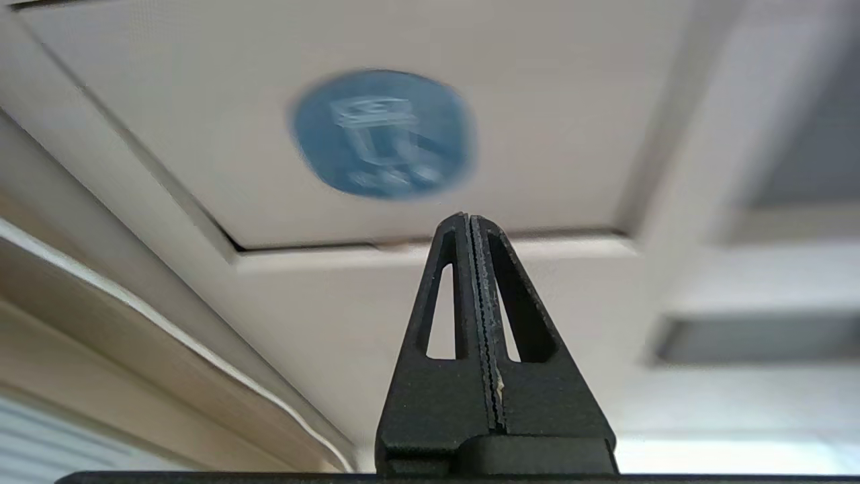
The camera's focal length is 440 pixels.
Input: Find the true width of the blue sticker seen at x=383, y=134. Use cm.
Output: 9.9 cm.
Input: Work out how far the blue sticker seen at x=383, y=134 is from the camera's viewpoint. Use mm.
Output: 250 mm.
